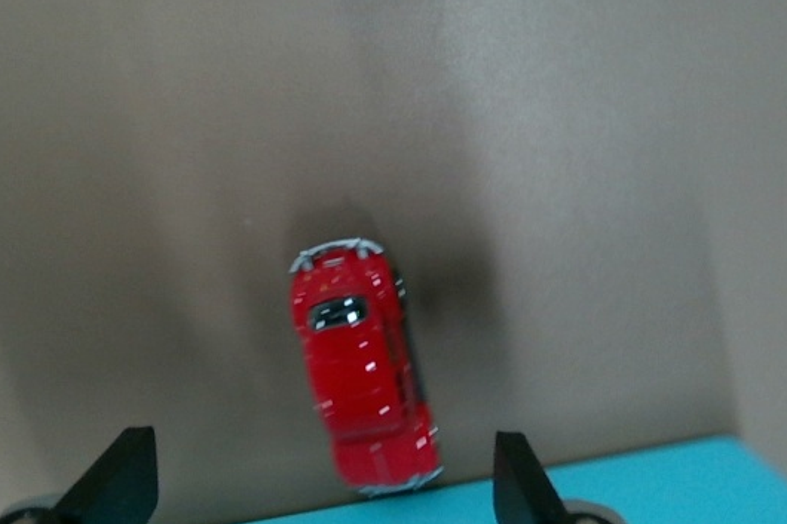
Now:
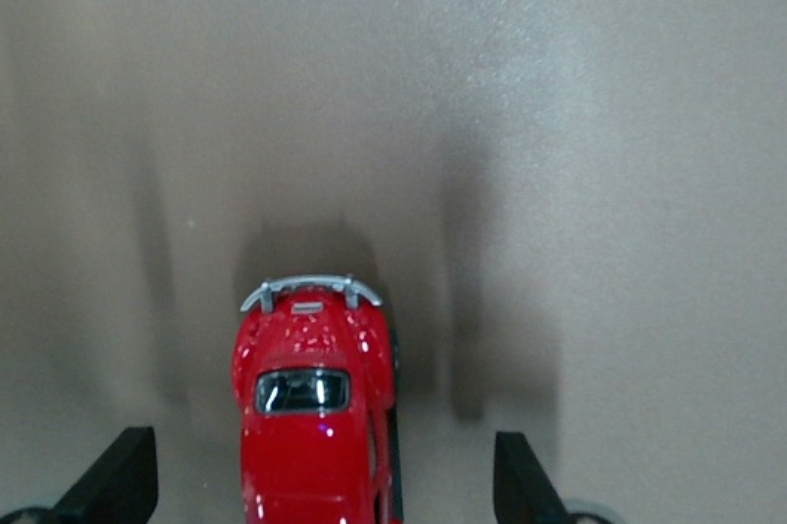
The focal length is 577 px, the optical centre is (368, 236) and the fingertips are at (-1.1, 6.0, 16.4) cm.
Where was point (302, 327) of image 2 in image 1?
[331, 275]
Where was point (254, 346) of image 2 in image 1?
[303, 295]
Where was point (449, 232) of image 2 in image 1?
[420, 196]
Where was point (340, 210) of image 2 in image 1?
[346, 194]
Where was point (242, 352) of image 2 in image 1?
[296, 300]
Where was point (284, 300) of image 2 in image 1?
[317, 260]
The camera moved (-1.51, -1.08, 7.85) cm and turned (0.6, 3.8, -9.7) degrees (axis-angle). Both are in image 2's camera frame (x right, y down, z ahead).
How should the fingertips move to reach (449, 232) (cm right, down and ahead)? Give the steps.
Match in image 1: (420, 196)
Lens distortion: small
With the camera's turn undone = (420, 196) rotated by (-0.6, -3.8, 9.7) degrees = (387, 208)
Parallax in x = 387 − 449 = -62 px
Pixels from centre = 387 − 368 = 19 px
Depth = (focal length × move right − pixels from centre × move ahead) / parallax = (577 × (-1.51) − 19 × 7.85) / (-62) = (-871.27 − 149.15) / (-62) = -1020.42 / (-62) = 16.5 cm
Right of the camera = (x − centre x) × depth / focal length = (449 − 368) × 16.5 / 577 = 2.3 cm
Down from the camera = (y − centre y) × depth / focal length = (232 − 236) × 16.5 / 577 = -0.1 cm
Offset = (right, down, depth) − fingertips = (2.3, -0.1, 16.5) − (-1.1, 6.0, 16.4) = (3.4, -6.1, 0.1) cm
Between the fingers? no
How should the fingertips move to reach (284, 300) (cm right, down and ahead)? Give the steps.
Match in image 1: (317, 260)
Lens distortion: small
With the camera's turn undone = (317, 260) rotated by (-0.6, -3.8, 9.7) degrees = (274, 254)
Parallax in y = 254 − 300 = -46 px
Pixels from centre = 254 − 236 = 18 px
Depth = (focal length × move down − pixels from centre × move ahead) / parallax = (577 × (-1.08) − 18 × 7.85) / (-46) = (-623.16 − 141.3) / (-46) = -764.46 / (-46) = 16.6 cm
Right of the camera = (x − centre x) × depth / focal length = (284 − 368) × 16.6 / 577 = -2.4 cm
Down from the camera = (y − centre y) × depth / focal length = (300 − 236) × 16.6 / 577 = 1.8 cm
Offset = (right, down, depth) − fingertips = (-2.4, 1.8, 16.6) − (-1.1, 6.0, 16.4) = (-1.3, -4.2, 0.2) cm
Between the fingers? no
